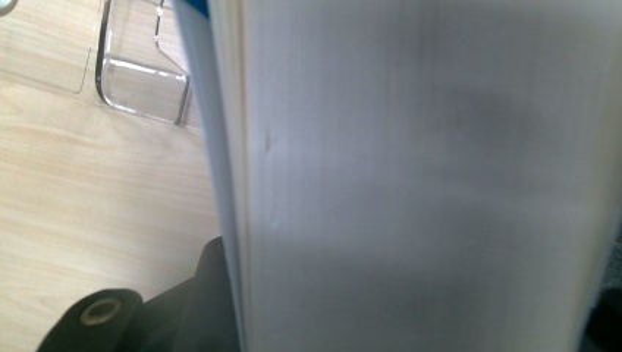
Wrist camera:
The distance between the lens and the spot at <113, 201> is 293 mm.
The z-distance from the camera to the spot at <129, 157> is 291 mm.
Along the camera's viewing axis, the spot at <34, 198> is 291 mm out.
